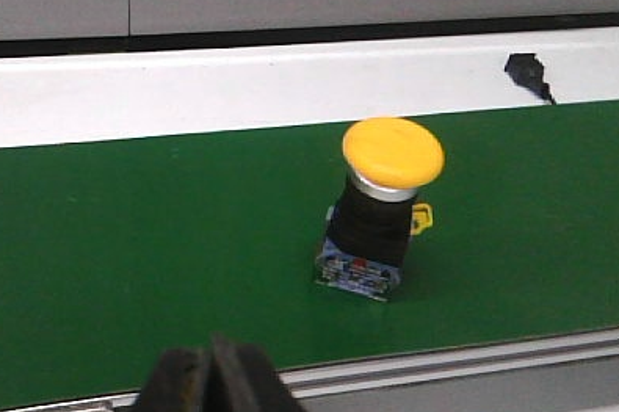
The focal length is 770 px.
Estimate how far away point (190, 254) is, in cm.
34.9
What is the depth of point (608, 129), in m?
0.430
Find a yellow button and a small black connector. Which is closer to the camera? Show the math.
Yellow button: pixel (394, 152), depth ≈ 29.5 cm
Small black connector: pixel (525, 71), depth ≈ 57.9 cm
Compare the depths: 29.5 < 57.9
Answer: yellow button
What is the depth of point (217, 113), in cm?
53.3
